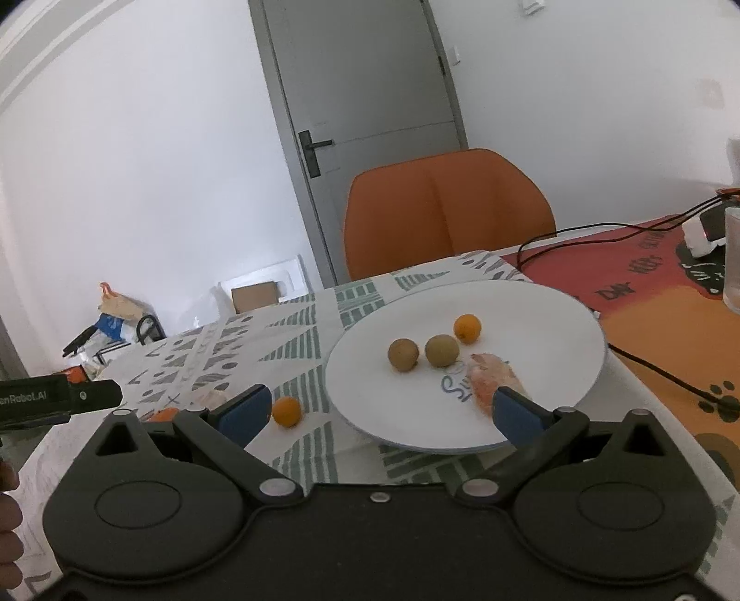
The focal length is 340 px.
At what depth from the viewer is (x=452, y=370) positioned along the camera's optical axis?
0.27m

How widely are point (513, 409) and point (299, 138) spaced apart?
1.68 m

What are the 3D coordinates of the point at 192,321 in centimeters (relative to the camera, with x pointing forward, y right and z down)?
(157.2, -95.4, 8.1)

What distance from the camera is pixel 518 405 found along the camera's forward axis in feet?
0.34

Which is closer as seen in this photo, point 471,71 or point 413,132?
point 471,71

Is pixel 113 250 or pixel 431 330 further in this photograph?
pixel 113 250

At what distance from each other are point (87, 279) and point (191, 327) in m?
0.89

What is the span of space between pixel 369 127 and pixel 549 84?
3.051ft

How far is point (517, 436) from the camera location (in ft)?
0.33

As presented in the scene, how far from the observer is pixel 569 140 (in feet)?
2.79

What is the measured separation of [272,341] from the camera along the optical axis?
15.90 inches

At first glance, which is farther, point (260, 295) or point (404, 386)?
point (260, 295)

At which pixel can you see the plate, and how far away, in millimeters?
(532, 305), 283 millimeters

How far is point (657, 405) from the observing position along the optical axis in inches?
6.34

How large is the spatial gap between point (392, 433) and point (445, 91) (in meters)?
1.77

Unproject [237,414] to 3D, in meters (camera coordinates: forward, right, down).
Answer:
(0.103, -0.047, 0.036)

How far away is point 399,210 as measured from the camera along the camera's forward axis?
742 millimetres

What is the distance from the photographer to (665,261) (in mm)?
352
